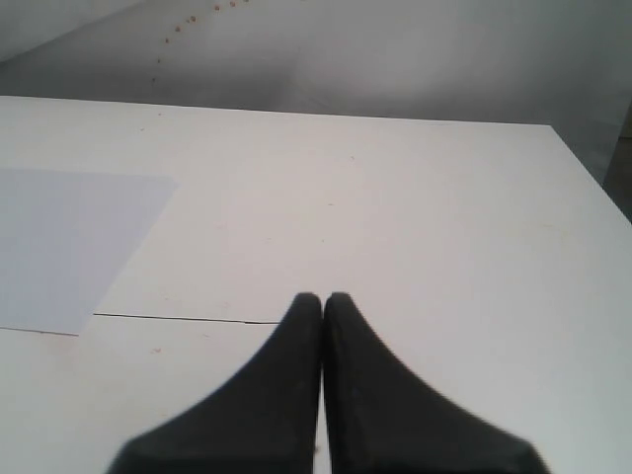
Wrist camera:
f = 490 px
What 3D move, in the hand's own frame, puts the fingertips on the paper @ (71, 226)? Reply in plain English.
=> The gripper should go 0.215 meters left, 0.087 meters down and 0.308 meters forward.
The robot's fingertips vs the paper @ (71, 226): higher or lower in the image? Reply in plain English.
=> The robot's fingertips are lower in the image.
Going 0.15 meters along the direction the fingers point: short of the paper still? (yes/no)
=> Yes.
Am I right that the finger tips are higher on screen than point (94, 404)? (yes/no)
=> Yes.
